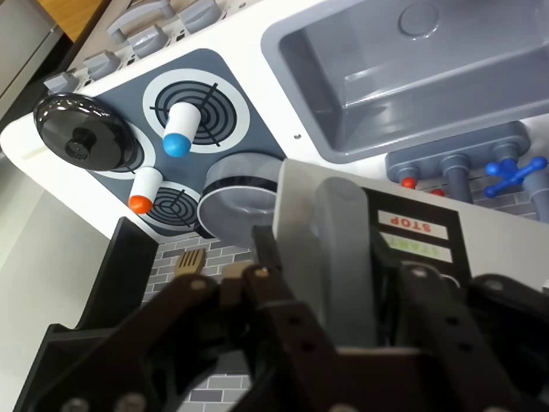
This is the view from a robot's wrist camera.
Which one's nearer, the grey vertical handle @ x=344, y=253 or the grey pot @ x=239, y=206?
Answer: the grey vertical handle
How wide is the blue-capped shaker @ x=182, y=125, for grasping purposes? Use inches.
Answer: 1.3 inches
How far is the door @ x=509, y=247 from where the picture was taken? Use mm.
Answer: 200 millimeters
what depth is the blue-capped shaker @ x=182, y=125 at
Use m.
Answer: 0.450 meters
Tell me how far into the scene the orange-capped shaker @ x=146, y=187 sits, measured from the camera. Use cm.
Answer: 54.4 centimeters
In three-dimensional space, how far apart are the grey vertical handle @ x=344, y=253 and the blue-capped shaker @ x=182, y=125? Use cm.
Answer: 32.7 centimeters
